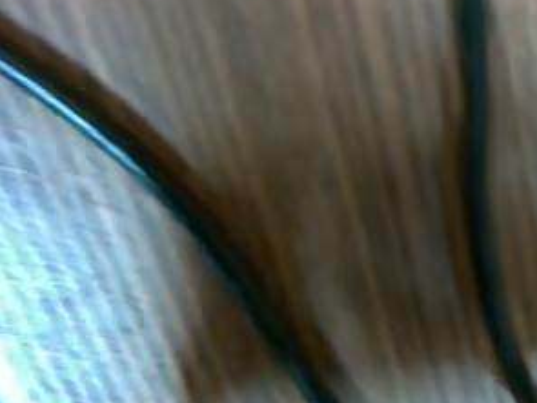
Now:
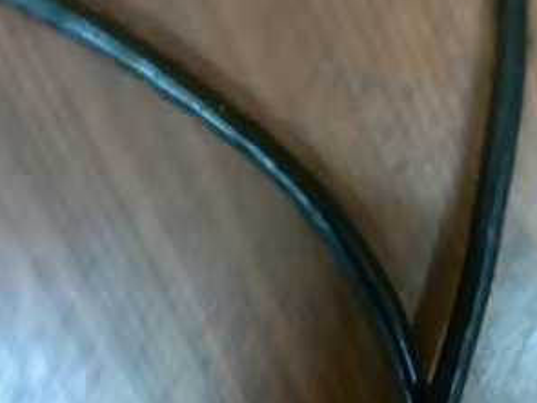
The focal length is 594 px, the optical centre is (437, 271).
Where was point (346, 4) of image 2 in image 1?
out of view
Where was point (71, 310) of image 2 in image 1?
out of view
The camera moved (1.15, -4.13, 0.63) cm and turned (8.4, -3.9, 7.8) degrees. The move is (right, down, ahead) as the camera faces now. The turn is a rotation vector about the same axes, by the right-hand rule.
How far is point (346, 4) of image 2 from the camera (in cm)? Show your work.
Match in image 1: out of view, so can't triangulate
Depth ~ 8.4 cm
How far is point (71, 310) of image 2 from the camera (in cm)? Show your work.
Match in image 1: out of view, so can't triangulate
Depth ~ 8.4 cm
